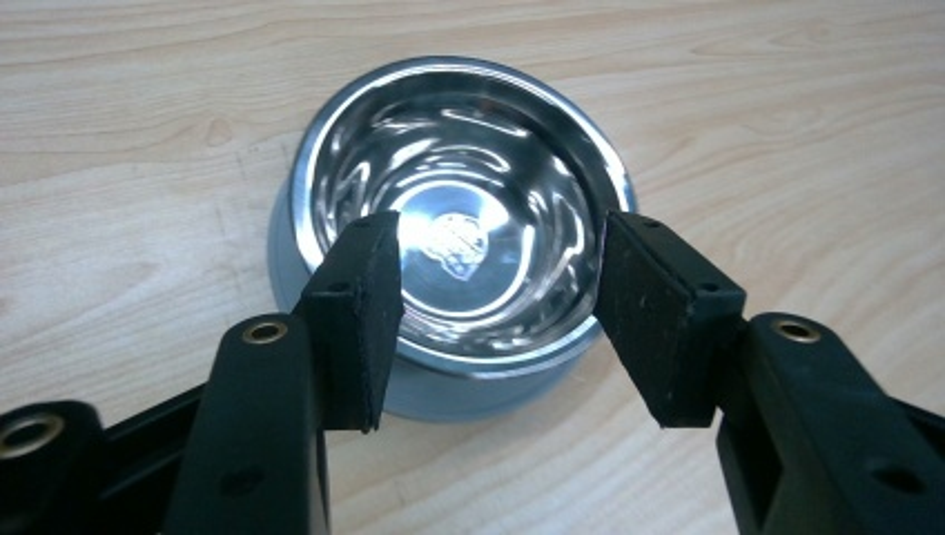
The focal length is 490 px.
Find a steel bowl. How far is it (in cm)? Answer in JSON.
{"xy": [446, 141], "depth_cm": 22.0}
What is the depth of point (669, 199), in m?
0.275
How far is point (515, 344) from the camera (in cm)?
18.1
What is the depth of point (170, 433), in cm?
6.9
